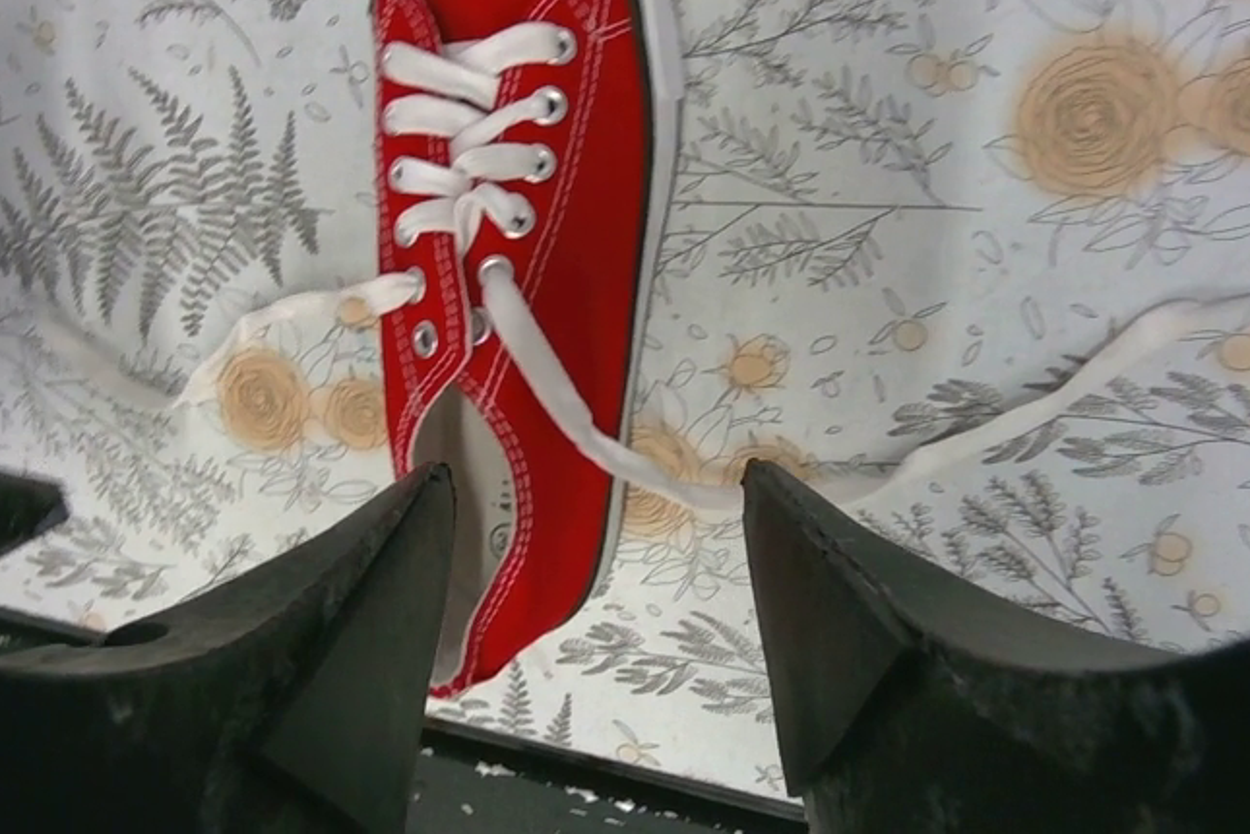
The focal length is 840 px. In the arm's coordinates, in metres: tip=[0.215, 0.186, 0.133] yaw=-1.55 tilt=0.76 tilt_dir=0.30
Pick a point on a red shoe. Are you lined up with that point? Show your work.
Red shoe: pixel (528, 57)
Spot straight below the gripper: (701, 374)
Offset right in the picture ≈ -0.039 m
Offset up in the picture ≈ 0.091 m
Picture right, in the arm's axes = (cos(yaw), sin(yaw)) = (cos(-1.55), sin(-1.55)) = (0.021, -1.000)
Picture up, in the arm's axes = (-sin(yaw), cos(yaw)) = (1.000, 0.021)
Move = offset right × picture right + offset up × picture up = -0.039 × (0.021, -1.000) + 0.091 × (1.000, 0.021) = (0.090, 0.041) m
Goal = tip + move = (0.215, 0.186) + (0.090, 0.041) = (0.305, 0.227) m
Length of the move = √(0.090² + 0.041²) = 0.099 m
Lined up (within 0.02 m)? 0.099 ≥ 0.02, so no
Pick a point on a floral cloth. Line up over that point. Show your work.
Floral cloth: pixel (1053, 117)
Spot straight below the gripper: (701, 374)
Offset right in the picture ≈ 0.100 m
Offset up in the picture ≈ 0.077 m
Picture right, in the arm's axes = (cos(yaw), sin(yaw)) = (cos(-1.55), sin(-1.55)) = (0.021, -1.000)
Picture up, in the arm's axes = (-sin(yaw), cos(yaw)) = (1.000, 0.021)
Move = offset right × picture right + offset up × picture up = 0.100 × (0.021, -1.000) + 0.077 × (1.000, 0.021) = (0.079, -0.098) m
Goal = tip + move = (0.215, 0.186) + (0.079, -0.098) = (0.294, 0.088) m
Length of the move = √(0.079² + (-0.098)²) = 0.126 m
Lined up before the move (within 0.02 m)? 0.126 ≥ 0.02, so no
